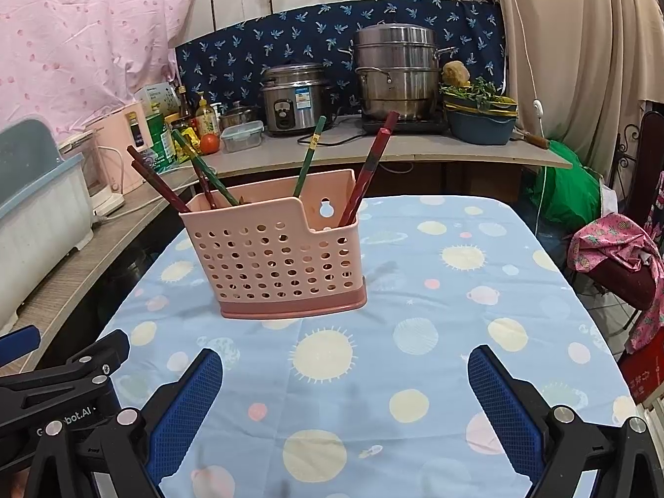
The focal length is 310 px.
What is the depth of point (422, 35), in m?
0.708
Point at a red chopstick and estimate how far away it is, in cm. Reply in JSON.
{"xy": [139, 165], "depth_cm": 23.7}
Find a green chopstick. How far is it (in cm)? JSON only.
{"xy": [320, 123], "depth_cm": 29.9}
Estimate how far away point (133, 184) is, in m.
0.693
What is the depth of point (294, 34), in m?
0.971
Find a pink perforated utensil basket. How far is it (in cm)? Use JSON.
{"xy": [274, 259], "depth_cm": 30.8}
